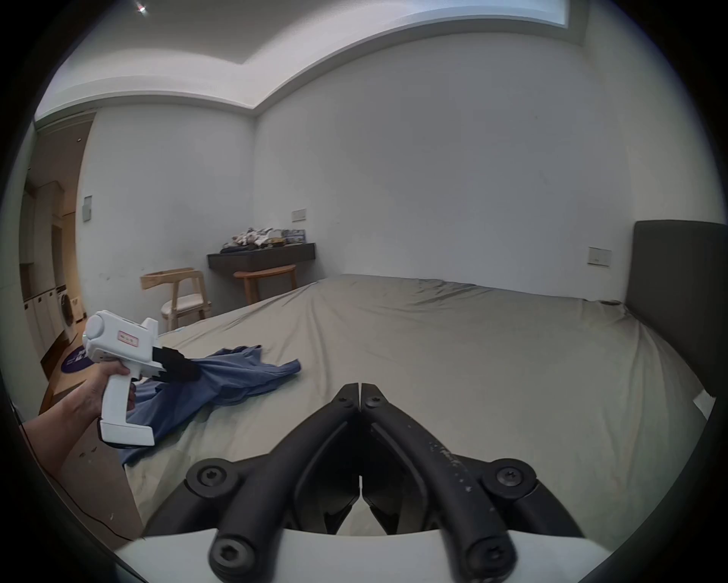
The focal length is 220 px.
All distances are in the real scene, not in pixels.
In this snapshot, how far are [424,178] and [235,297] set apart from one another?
6.834ft

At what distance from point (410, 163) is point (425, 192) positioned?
0.703ft

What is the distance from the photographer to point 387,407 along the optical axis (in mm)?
83

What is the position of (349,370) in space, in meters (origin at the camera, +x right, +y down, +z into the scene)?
(-0.034, 0.183, 0.484)

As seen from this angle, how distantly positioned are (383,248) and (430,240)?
1.058ft

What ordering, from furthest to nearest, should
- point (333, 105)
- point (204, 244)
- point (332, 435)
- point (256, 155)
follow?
1. point (256, 155)
2. point (204, 244)
3. point (333, 105)
4. point (332, 435)

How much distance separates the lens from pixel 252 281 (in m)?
1.256

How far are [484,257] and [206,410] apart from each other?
134.2 cm

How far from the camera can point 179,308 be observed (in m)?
1.087

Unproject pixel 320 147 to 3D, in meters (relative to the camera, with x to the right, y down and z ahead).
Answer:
(-0.348, -1.162, 1.462)

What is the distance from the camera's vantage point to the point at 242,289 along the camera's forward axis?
82.81 inches

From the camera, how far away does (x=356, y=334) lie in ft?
2.186

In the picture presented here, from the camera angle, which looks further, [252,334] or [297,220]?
[297,220]

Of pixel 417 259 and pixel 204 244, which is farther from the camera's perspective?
pixel 204 244

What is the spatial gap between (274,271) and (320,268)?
0.516m

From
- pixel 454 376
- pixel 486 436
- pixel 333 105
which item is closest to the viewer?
pixel 486 436

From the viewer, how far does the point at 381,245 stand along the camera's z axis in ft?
4.659

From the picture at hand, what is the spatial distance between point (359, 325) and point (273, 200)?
1.769m

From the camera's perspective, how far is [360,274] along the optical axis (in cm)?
153.9

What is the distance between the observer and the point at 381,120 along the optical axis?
116.6 cm

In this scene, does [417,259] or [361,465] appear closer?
[361,465]

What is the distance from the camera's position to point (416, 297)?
1002 millimetres

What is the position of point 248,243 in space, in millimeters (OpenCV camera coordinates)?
(-982, -417, 1639)
